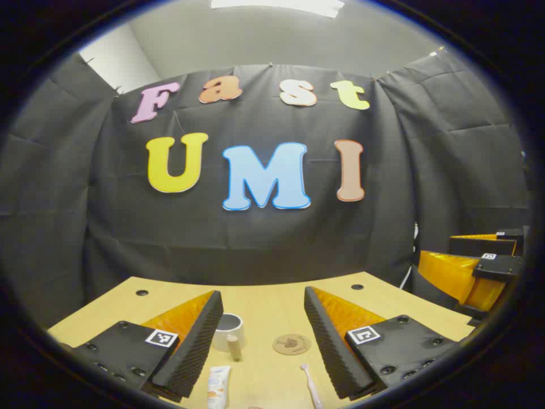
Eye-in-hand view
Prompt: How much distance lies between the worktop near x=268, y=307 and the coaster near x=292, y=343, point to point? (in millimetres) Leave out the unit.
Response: 173

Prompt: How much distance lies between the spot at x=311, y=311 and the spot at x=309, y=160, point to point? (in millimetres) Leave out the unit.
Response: 624

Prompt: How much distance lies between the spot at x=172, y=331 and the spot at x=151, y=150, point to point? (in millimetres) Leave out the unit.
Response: 753

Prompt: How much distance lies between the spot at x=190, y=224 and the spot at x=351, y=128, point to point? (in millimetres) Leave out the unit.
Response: 804

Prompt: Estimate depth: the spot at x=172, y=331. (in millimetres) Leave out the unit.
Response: 64

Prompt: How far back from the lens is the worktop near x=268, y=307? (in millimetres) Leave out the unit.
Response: 432

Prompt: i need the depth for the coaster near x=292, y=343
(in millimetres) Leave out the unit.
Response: 268

